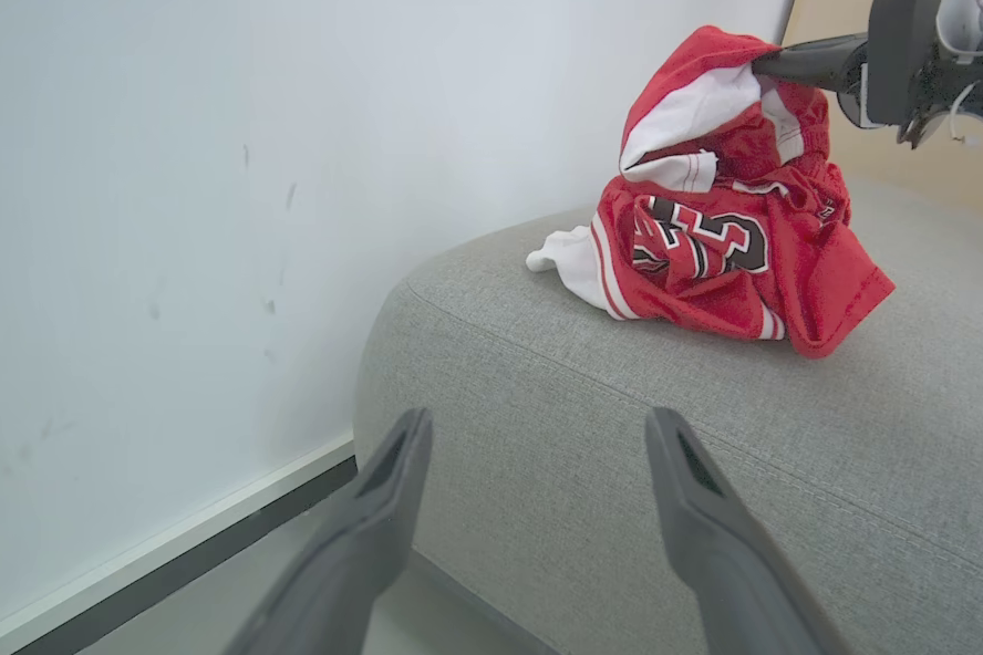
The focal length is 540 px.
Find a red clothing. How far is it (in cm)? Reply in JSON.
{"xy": [721, 251], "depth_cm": 31.3}
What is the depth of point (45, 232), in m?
0.314
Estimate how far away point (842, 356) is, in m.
0.343
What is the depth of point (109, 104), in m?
0.314
